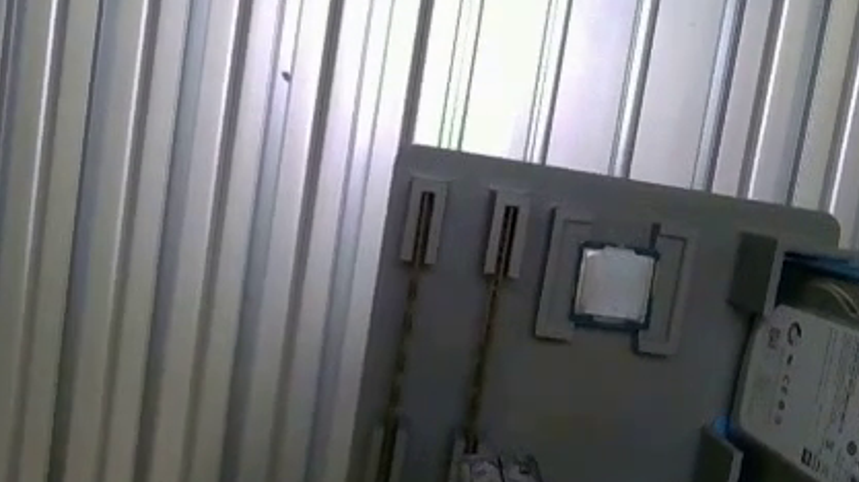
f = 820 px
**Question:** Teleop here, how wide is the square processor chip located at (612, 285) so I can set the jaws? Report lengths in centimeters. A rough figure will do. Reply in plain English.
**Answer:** Side to side, the width of the square processor chip located at (612, 285) is about 3 centimeters.

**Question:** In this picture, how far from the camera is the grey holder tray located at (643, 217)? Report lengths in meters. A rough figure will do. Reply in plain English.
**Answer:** The grey holder tray located at (643, 217) lies at roughly 0.36 meters from the camera.

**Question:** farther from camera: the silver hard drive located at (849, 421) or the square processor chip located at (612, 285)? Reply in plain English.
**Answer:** Depth comparison of the silver hard drive located at (849, 421) and the square processor chip located at (612, 285): the farther is the square processor chip.

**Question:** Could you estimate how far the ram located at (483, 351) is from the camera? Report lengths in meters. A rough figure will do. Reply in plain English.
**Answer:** The distance between the lens and the ram located at (483, 351) is 0.37 meters.

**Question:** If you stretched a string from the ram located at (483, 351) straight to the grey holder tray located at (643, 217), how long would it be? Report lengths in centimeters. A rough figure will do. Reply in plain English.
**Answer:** As the crow flies, the ram located at (483, 351) to the grey holder tray located at (643, 217) is 9 centimeters.

